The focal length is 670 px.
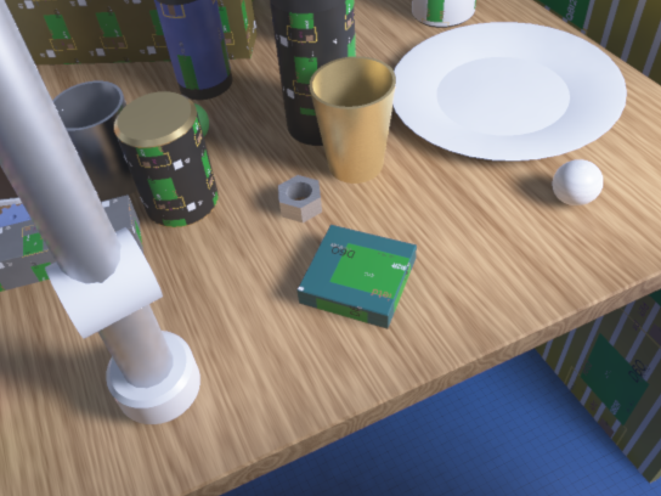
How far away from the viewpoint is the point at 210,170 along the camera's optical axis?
2.042 ft

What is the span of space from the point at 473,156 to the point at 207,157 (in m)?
0.250

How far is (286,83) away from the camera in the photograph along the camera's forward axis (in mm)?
654

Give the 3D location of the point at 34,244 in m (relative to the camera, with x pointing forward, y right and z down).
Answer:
(0.577, -0.266, -0.003)

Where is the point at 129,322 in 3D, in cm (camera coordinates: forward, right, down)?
(42.4, -13.1, 4.9)

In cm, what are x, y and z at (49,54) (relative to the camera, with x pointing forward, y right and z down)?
(82.1, -35.7, -24.7)

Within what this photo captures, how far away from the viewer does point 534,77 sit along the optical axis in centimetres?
73.7

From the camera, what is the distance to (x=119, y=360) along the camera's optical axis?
0.454 metres

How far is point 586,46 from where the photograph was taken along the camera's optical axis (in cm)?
74.6

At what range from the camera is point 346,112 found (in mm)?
578

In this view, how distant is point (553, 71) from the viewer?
29.19 inches

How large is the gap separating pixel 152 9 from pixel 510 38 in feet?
1.338

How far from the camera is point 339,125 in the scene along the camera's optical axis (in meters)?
0.594

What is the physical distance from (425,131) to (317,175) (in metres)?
0.115

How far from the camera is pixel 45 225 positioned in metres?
0.359
